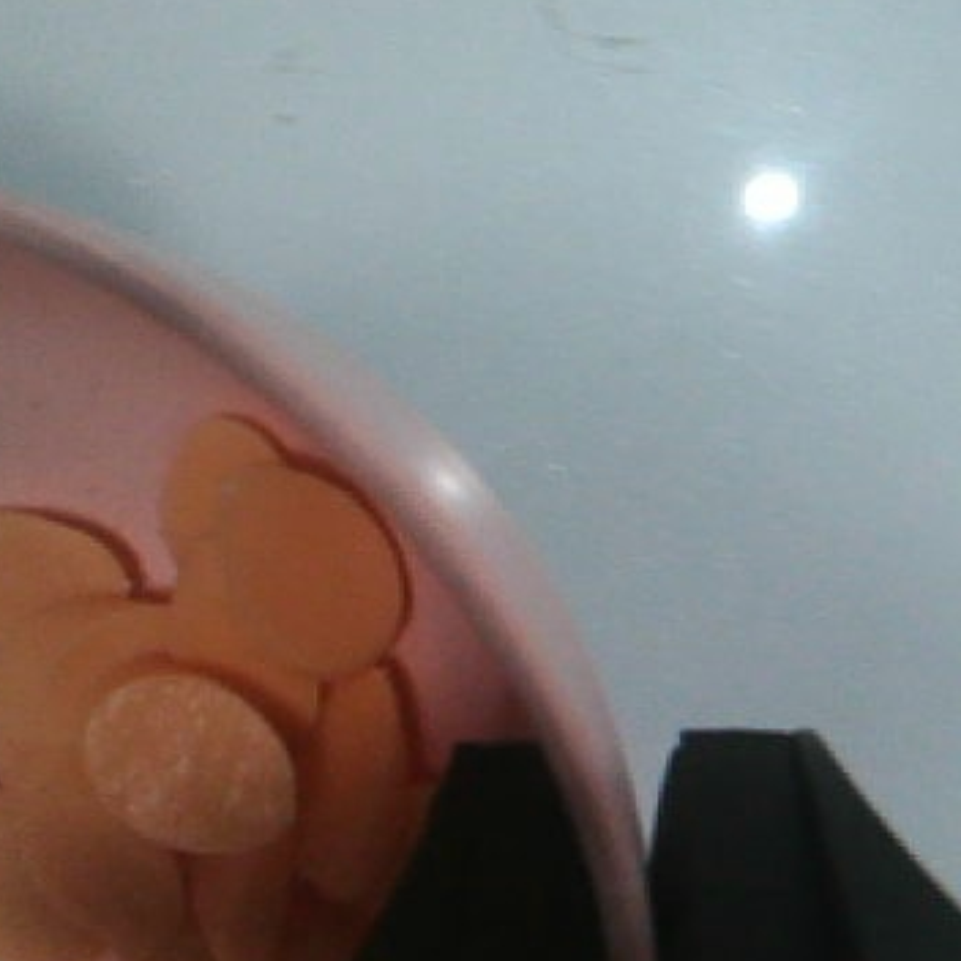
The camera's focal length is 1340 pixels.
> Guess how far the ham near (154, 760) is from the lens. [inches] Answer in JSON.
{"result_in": 5.5}
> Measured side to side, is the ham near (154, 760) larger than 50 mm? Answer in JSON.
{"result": false}
